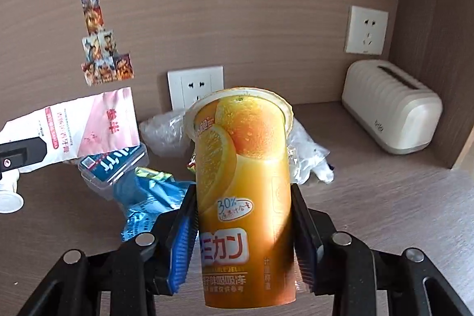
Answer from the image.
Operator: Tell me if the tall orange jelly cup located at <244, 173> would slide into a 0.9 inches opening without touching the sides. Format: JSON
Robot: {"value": false}
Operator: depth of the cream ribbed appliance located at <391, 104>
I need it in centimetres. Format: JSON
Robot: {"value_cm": 31.0}
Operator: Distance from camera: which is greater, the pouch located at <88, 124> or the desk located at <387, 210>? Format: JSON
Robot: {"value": "desk"}
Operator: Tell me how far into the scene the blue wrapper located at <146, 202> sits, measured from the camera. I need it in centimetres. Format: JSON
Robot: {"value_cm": 20.2}
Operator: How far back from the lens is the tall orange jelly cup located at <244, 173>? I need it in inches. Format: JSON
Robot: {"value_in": 3.7}
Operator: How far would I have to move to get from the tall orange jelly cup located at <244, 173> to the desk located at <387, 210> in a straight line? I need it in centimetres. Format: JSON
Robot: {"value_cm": 24.5}
